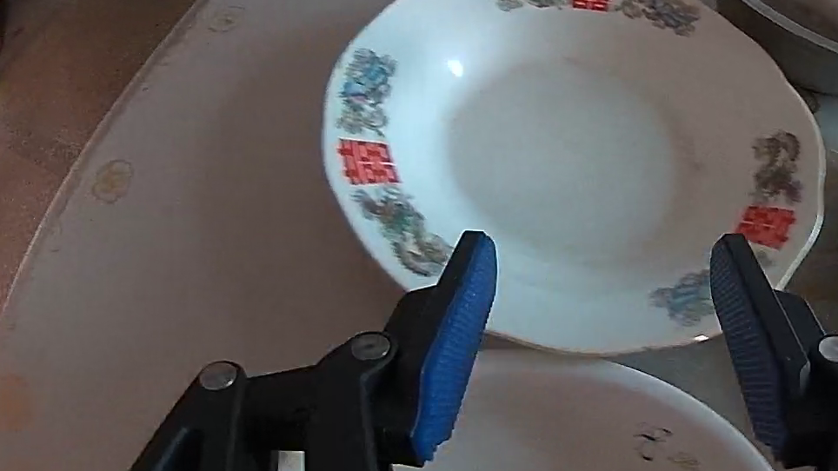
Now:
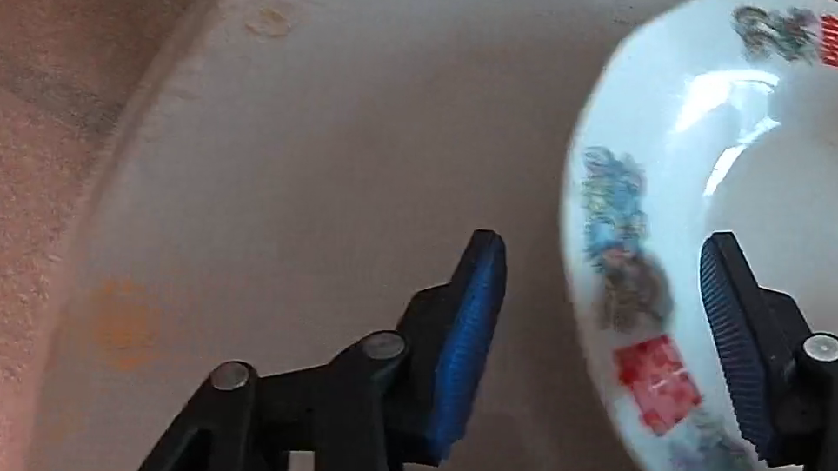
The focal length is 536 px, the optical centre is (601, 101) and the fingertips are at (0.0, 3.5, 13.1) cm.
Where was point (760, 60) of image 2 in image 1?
[513, 9]
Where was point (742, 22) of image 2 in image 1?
out of view
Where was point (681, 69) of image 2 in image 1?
[445, 15]
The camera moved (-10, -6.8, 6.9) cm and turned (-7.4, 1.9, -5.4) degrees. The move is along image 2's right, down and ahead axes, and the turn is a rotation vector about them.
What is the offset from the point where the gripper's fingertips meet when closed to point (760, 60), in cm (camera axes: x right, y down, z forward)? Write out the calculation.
Match in image 1: (513, 9)
Lens distortion: small
Without the rotation = (513, 9) rotated by (7.4, -1.9, 5.4) degrees = (504, -74)
Disparity in x = 504 − 760 = -256 px
Pixels from centre = 504 − 601 = -97 px
Depth = (focal length × move right − pixels from centre × move ahead) ÷ disparity = (536 × (-10) − (-97) × 6.9) ÷ (-256) = (-5360 − (-669.3)) ÷ (-256) = -4690.7 ÷ (-256) = 18.3 cm
Right of the camera ≈ 5.6 cm
Down from the camera ≈ -1.5 cm
Offset = (right, down, depth) − fingertips = (5.6, -1.5, 18.3) − (0.0, 3.5, 13.1) = (5.6, -5.0, 5.2) cm
Between the fingers? no
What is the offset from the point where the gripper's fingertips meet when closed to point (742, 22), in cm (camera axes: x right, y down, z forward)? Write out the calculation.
Match in image 1: out of view, so can't triangulate
Depth by eye ≈ 17.9 cm
Right of the camera ≈ 4.9 cm
Down from the camera ≈ -2.8 cm
Offset = (right, down, depth) − fingertips = (4.9, -2.8, 17.9) − (0.0, 3.5, 13.1) = (4.9, -6.3, 4.8) cm
Between the fingers? no
